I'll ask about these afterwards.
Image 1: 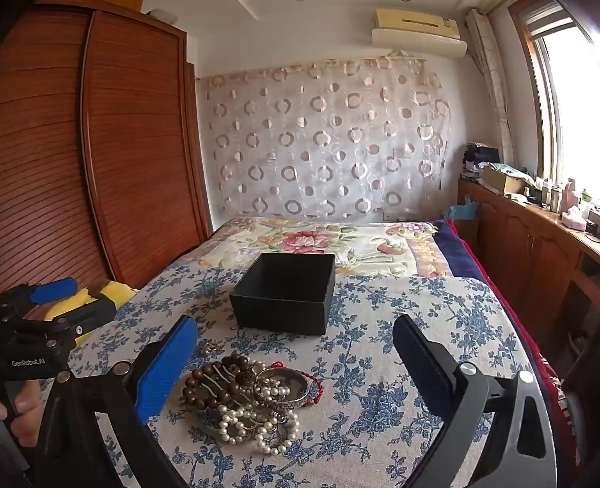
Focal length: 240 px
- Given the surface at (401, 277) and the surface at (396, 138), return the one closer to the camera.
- the surface at (401, 277)
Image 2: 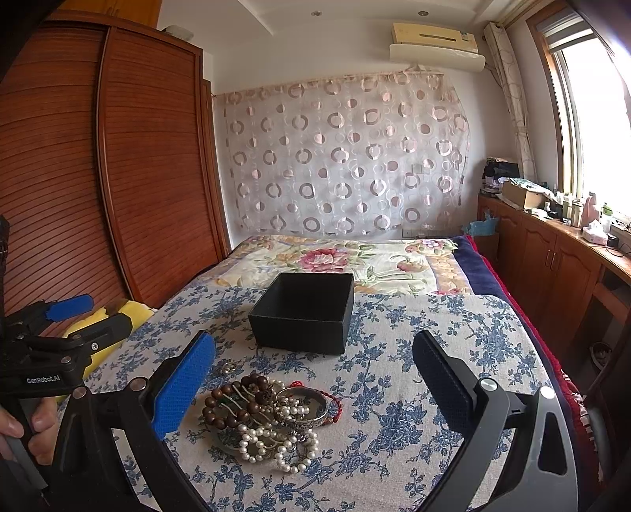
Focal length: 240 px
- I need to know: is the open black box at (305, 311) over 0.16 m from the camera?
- yes
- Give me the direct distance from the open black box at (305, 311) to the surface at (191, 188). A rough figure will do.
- 1.1 m
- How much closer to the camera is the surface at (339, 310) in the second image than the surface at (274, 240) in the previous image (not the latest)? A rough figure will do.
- 1.0 m
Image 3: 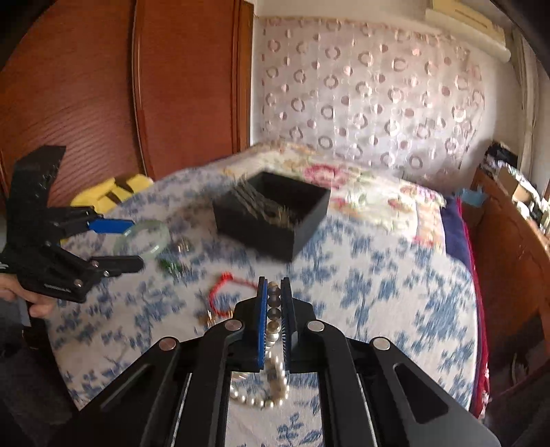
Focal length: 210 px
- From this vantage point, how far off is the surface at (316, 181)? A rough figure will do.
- 1.1 m
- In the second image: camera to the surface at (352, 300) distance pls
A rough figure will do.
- 0.4 m
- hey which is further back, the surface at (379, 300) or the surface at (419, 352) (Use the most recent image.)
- the surface at (379, 300)
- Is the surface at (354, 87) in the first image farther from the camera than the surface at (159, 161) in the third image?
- yes
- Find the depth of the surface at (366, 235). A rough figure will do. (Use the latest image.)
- 0.3 m
